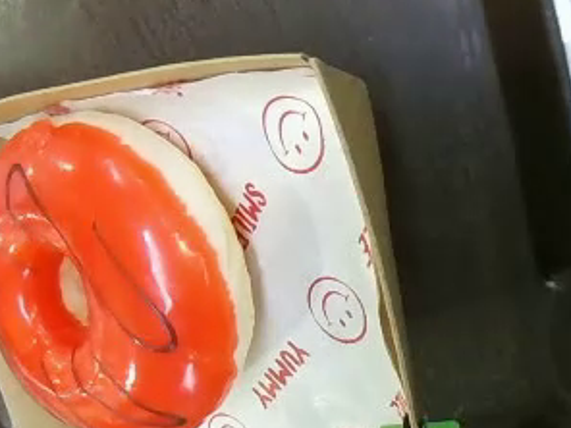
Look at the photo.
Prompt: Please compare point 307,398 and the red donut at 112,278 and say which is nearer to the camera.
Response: The red donut at 112,278.

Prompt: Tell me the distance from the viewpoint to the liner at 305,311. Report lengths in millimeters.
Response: Somewhere near 175 mm.

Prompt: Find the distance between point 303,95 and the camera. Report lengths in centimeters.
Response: Approximately 15.5 cm.

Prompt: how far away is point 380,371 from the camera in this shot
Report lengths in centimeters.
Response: 17.5 cm, roughly.

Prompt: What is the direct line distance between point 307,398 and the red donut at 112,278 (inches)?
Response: Best guess: 2.6 in.

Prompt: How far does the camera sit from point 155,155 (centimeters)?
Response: Estimated at 15.7 cm.

